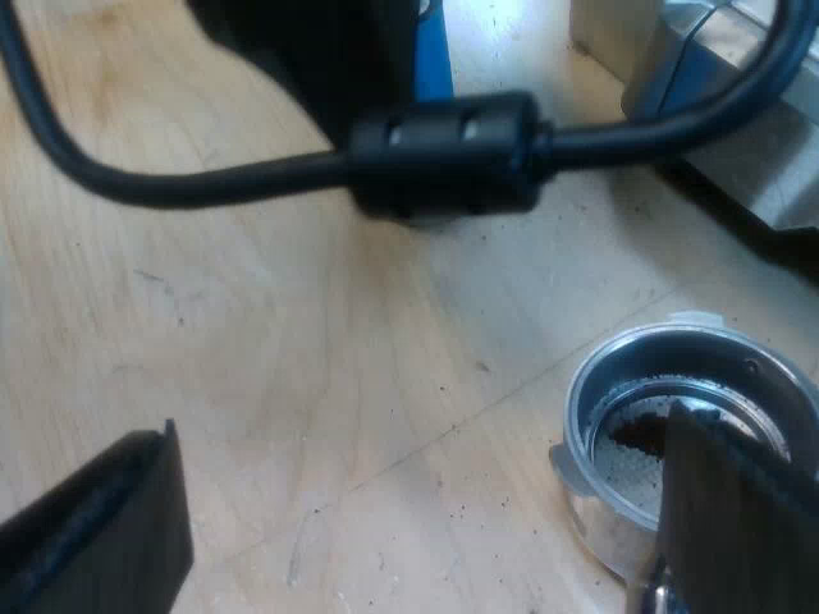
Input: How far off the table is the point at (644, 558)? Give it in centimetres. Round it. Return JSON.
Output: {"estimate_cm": 3}
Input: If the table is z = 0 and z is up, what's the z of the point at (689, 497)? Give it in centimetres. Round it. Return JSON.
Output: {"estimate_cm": 10}
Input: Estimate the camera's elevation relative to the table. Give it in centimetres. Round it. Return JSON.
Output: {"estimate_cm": 20}
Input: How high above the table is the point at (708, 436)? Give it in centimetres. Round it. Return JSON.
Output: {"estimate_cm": 11}
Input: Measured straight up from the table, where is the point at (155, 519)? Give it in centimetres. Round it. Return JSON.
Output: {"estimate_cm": 12}
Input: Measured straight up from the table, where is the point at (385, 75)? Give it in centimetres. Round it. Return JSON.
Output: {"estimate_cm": 8}
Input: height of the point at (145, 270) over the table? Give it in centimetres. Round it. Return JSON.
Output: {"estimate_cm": 0}
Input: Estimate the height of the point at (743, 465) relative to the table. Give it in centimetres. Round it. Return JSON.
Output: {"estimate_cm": 12}
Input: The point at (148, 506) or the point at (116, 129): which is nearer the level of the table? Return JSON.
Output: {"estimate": "point at (116, 129)"}
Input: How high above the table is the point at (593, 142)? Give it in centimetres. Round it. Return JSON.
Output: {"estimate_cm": 12}
